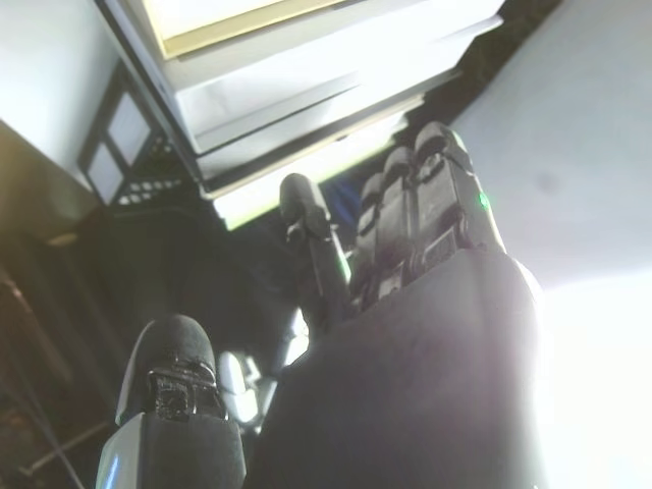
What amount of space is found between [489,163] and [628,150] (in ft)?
0.407

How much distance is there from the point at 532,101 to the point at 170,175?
0.280 m

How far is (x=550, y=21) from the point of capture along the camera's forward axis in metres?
0.239

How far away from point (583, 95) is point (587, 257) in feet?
0.446

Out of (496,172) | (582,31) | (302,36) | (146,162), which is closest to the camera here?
(302,36)

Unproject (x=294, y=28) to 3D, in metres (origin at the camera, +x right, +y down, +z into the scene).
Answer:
(-0.016, -0.069, 0.100)

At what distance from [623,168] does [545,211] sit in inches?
3.02

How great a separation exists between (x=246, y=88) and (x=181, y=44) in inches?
0.86

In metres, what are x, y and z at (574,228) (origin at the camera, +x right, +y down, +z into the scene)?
(0.198, -0.028, 0.295)

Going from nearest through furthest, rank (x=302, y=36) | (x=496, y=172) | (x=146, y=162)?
(x=302, y=36)
(x=146, y=162)
(x=496, y=172)

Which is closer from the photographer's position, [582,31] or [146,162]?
[146,162]

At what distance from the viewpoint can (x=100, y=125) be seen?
142 millimetres

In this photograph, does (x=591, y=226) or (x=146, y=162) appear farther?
(x=591, y=226)

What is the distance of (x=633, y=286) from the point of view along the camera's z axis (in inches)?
10.77

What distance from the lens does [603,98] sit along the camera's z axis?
0.231 metres

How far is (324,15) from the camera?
103 millimetres

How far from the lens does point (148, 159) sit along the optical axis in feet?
0.471

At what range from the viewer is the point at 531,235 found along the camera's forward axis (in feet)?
1.107

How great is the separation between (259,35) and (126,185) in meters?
0.089

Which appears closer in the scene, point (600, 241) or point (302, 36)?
point (302, 36)

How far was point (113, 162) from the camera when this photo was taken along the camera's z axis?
0.142 m

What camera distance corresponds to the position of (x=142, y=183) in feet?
0.468

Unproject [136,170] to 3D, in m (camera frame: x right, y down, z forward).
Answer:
(-0.091, -0.038, 0.143)
